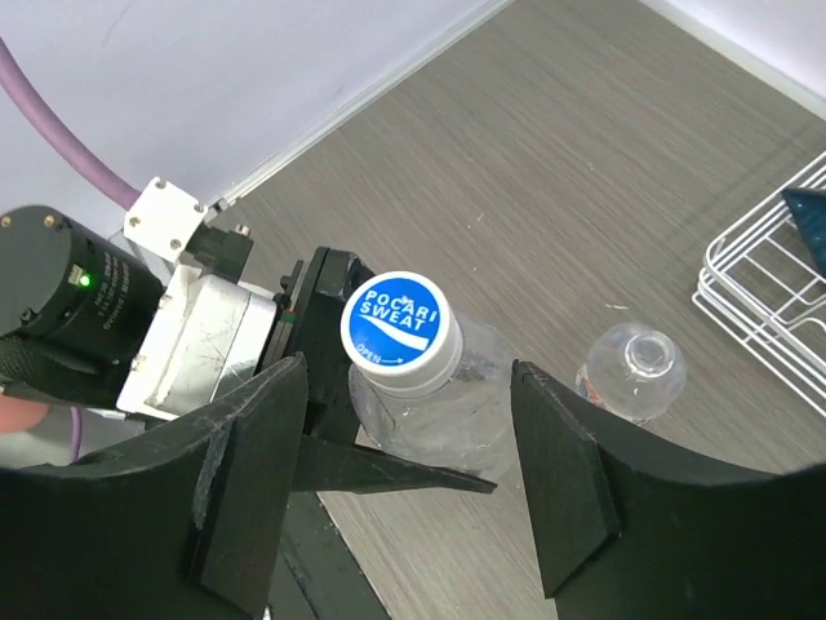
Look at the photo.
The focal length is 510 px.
How far is the bottle cap at 400,328 from the end effector fingertips? Give it in mm.
=> approximately 25 mm
